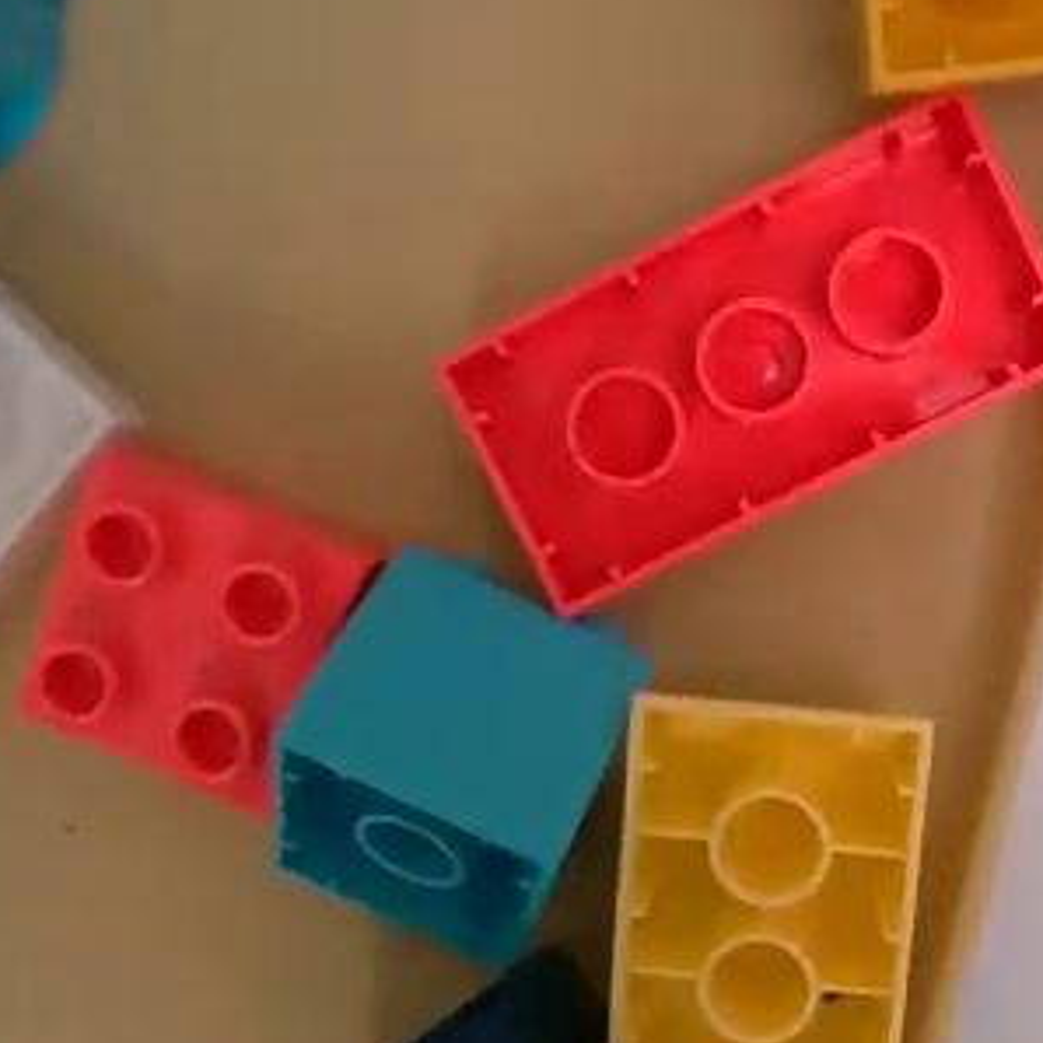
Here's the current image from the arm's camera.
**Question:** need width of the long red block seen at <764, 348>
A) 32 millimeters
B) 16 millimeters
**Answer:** A

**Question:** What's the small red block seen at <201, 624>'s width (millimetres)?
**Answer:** 30 millimeters

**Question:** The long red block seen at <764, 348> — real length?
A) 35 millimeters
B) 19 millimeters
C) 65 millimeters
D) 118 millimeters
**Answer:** C

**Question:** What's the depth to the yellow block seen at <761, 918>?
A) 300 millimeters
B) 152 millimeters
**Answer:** B

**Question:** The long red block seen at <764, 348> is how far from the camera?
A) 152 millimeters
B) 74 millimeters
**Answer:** A

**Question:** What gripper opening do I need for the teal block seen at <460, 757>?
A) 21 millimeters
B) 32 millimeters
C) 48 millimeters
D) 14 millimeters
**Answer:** B

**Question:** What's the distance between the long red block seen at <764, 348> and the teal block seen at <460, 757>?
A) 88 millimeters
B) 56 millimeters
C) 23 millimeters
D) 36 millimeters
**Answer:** B

